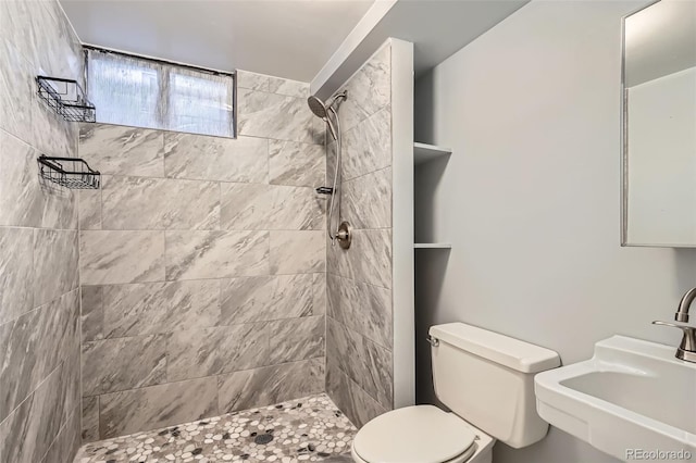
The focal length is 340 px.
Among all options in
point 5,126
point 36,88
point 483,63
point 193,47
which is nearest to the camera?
point 5,126

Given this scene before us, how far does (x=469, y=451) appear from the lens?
1324 mm

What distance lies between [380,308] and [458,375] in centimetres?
48

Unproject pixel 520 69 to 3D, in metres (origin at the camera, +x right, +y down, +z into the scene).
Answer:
(0.73, -0.69, 1.46)

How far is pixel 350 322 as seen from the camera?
213cm

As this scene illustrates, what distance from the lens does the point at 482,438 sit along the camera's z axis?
1.38m

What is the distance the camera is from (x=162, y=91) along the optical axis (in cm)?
221

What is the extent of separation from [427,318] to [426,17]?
1.56 m

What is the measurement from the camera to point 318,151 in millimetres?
2529

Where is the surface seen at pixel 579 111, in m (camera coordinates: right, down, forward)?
(0.83, -0.43, 1.23)

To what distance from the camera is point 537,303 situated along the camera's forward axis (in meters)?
1.37

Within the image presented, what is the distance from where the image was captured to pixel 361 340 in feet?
6.52

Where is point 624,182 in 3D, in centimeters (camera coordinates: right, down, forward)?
(83, -15, 104)

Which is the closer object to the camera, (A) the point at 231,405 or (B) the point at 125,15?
(B) the point at 125,15

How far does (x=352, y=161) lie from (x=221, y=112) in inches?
39.8

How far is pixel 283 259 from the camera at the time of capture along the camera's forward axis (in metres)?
2.42

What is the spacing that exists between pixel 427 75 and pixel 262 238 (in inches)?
57.9

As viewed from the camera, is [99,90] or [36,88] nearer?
[36,88]

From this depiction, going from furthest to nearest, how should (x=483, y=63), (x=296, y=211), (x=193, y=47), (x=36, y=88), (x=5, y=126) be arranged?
(x=296, y=211) > (x=193, y=47) > (x=483, y=63) > (x=36, y=88) > (x=5, y=126)

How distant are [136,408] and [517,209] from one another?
236 centimetres

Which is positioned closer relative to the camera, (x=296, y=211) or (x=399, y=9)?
(x=399, y=9)

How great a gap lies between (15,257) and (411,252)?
156 cm

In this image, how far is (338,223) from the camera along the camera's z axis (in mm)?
2289
